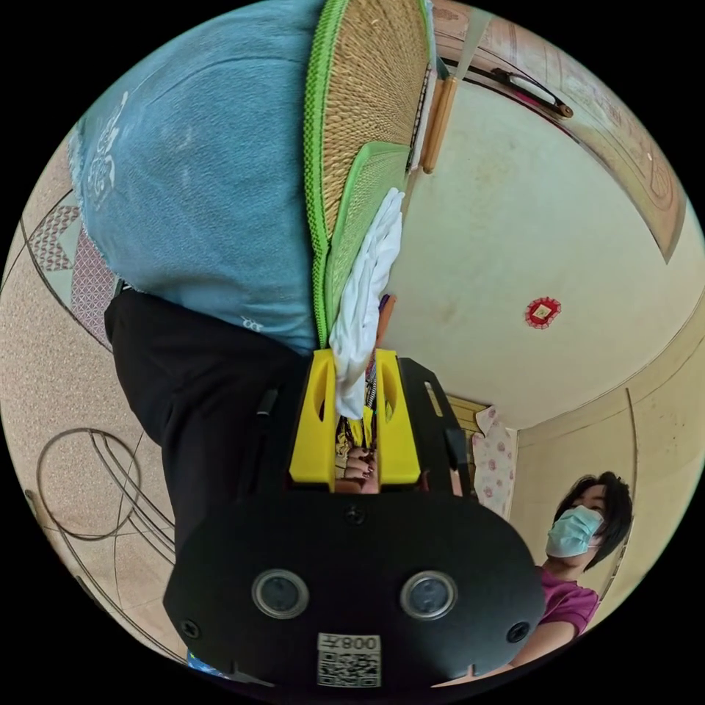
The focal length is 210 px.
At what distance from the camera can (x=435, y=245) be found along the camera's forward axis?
124.0cm

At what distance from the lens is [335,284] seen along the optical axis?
0.664 feet

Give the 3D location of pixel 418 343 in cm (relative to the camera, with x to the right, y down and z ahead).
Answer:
(68.1, -13.9, 213.3)

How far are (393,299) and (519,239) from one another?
109.8 centimetres

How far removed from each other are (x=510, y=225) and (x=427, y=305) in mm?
933

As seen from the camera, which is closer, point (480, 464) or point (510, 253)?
point (510, 253)

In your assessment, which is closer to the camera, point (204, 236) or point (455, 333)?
point (204, 236)

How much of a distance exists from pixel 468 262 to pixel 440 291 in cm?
33.9

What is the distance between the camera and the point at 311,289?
6.79 inches

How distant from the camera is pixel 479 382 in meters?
2.323

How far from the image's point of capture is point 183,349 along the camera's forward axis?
19.4 cm

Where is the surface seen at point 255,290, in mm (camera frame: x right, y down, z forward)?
(-80, -54, 153)

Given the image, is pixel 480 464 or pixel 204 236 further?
pixel 480 464

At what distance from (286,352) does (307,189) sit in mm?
183

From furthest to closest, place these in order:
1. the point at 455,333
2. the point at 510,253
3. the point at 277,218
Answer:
the point at 455,333
the point at 510,253
the point at 277,218

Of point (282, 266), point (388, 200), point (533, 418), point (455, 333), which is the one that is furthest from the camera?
point (533, 418)

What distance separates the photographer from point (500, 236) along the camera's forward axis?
99.1 cm

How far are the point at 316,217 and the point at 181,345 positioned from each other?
213mm

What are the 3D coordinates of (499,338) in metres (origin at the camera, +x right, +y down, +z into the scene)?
(1.368, -0.171, 1.655)

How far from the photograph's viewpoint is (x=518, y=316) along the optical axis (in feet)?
4.590

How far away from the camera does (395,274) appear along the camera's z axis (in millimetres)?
1548

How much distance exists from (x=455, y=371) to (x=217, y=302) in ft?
8.359

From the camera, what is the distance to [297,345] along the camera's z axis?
243 millimetres
